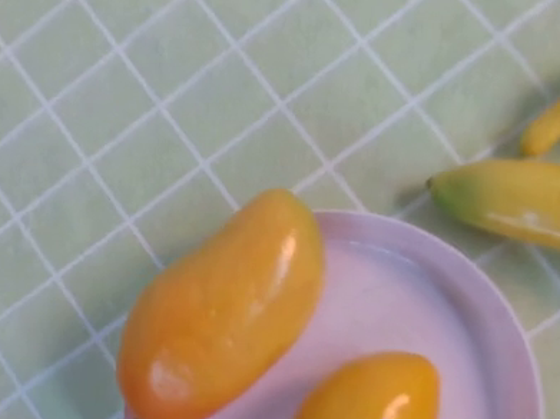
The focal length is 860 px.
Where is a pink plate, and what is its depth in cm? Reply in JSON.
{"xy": [403, 292], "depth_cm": 40.8}
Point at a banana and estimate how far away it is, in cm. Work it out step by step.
Pixel: (556, 206)
Edge pixels: (526, 240), (548, 163)
Apparent size = sqrt((548 - 526)**2 + (240 - 163)**2) = 80 px
True size ~ 3.4 cm
Distance from the camera = focal length * true size / apparent size = 860 * 3.4 / 80 = 36.5 cm
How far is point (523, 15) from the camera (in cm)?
41.0
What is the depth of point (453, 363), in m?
0.400
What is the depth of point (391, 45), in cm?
42.6
